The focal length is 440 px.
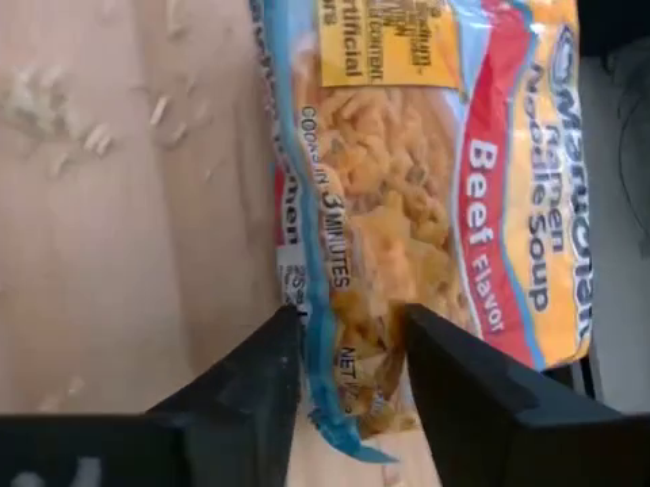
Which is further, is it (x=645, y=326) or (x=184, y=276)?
(x=645, y=326)

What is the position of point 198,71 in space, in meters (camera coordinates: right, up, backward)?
(-0.033, 0.045, -0.113)

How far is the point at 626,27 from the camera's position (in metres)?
1.807

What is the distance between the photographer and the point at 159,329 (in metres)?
0.104

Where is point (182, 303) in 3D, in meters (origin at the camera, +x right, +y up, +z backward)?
(-0.035, -0.015, -0.108)

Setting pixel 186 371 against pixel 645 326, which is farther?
pixel 645 326

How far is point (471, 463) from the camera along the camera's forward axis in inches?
2.86

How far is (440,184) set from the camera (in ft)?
0.346

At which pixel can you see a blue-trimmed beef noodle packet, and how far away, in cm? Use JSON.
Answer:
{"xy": [428, 175], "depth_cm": 10.4}

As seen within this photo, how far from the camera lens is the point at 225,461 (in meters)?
0.044

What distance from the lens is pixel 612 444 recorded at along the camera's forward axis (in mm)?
44

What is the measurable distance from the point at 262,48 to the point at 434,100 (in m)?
0.041

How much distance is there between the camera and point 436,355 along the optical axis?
0.278 feet

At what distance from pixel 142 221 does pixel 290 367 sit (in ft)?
0.168

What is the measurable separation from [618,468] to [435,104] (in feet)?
0.270

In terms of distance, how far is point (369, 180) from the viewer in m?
0.097

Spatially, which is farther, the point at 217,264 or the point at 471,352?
the point at 217,264

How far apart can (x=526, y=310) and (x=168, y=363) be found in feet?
0.319
